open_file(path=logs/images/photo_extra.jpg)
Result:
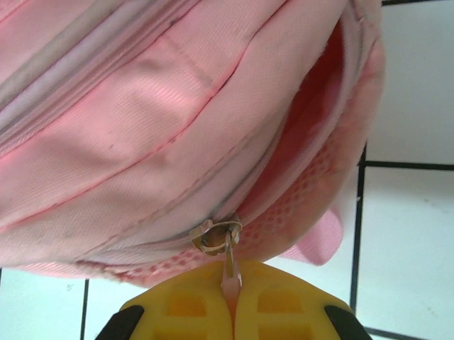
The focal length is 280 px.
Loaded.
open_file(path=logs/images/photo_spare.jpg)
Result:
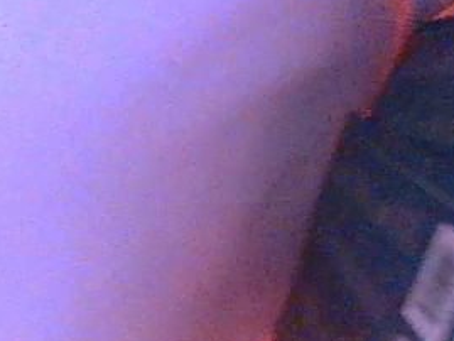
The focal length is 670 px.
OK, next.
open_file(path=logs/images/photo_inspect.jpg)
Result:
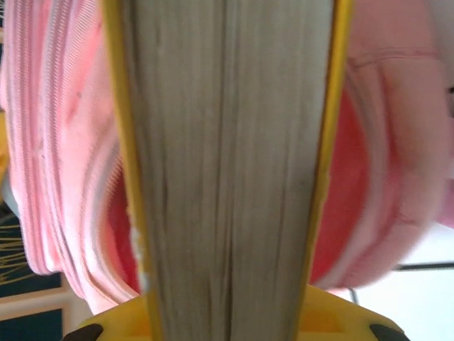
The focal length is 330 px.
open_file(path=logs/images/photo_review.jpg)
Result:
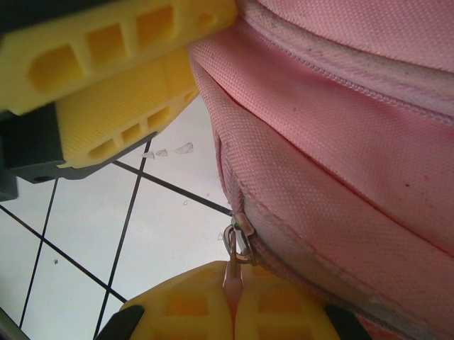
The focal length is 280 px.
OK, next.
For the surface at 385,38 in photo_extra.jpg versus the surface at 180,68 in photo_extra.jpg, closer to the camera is the surface at 180,68 in photo_extra.jpg.
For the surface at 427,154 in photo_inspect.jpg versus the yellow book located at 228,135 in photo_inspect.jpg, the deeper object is the surface at 427,154 in photo_inspect.jpg.
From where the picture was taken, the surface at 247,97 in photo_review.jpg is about 0.076 m away.
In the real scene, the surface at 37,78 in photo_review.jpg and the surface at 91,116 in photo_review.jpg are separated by 0.031 m, point to point.
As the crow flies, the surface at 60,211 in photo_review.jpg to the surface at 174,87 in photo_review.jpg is 0.228 m.
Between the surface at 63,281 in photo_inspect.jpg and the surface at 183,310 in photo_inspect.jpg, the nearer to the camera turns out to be the surface at 183,310 in photo_inspect.jpg.
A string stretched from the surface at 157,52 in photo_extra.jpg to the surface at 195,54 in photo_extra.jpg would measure 0.011 m.
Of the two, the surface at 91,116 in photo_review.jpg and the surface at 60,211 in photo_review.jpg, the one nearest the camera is the surface at 91,116 in photo_review.jpg.
